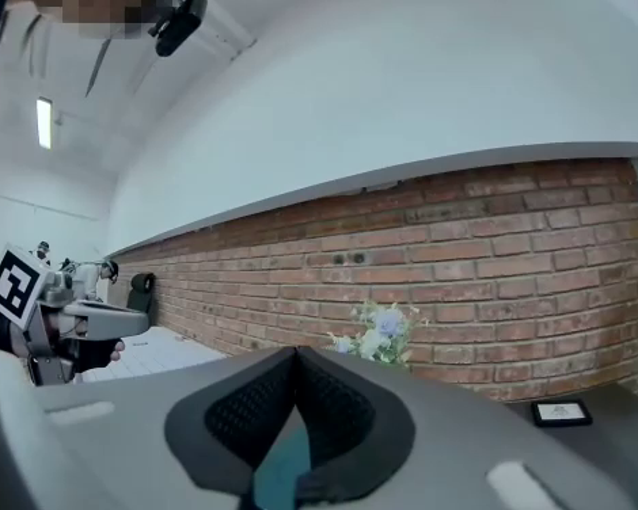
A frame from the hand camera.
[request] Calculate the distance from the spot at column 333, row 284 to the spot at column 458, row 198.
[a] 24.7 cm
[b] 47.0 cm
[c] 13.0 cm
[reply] [b]
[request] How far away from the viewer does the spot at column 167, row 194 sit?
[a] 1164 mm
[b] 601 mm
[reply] [a]
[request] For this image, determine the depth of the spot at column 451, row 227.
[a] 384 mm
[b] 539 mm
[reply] [b]
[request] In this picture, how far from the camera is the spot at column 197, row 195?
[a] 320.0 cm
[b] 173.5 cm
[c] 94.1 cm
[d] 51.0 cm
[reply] [c]
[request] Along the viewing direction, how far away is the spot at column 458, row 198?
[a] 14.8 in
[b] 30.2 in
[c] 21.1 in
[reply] [c]
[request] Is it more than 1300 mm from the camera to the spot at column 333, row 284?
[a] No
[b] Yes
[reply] [a]
